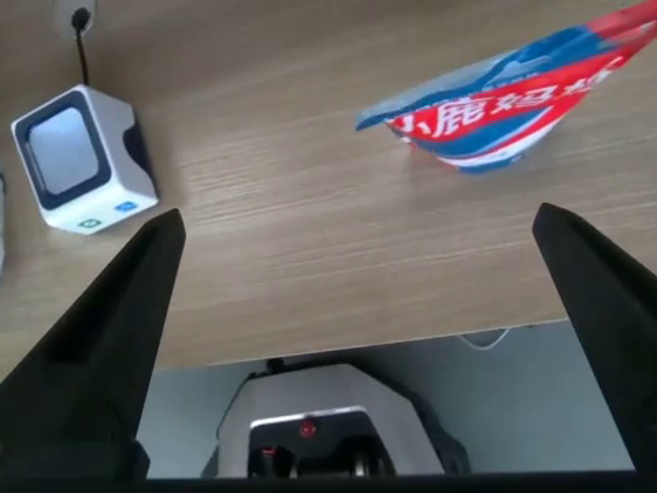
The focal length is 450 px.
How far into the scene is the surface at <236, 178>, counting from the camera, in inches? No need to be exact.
The camera is 16 in from the surface at <236, 178>.
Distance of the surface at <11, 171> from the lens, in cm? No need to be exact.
It's about 49 cm away.
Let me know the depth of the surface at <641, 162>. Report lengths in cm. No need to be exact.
Depth: 33 cm.
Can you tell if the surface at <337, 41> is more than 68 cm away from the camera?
no
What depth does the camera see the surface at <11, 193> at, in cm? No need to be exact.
49 cm from the camera.
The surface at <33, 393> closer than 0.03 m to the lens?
no
